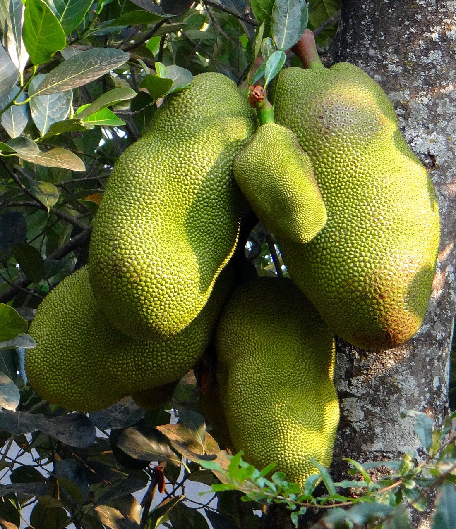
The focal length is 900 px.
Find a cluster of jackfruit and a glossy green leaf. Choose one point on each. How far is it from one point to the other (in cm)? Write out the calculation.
Cluster of jackfruit: at (194, 238), depth: about 127.9 cm
Glossy green leaf: at (81, 70), depth: about 125.6 cm
Offset in the image plane: about 28.2 cm
Depth offset = 127.9 - 125.6 = 2.3 cm
Distance = sqrt(offset in the image plane^2 + depth offset^2) = sqrt(28.2^2 + 2.3^2) = 28.3 cm
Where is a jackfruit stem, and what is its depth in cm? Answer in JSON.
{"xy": [308, 51], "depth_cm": 141.5}
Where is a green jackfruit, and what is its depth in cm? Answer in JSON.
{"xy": [361, 209], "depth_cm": 123.9}
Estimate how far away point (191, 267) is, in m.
1.263
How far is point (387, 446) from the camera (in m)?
1.353
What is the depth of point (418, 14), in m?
1.462
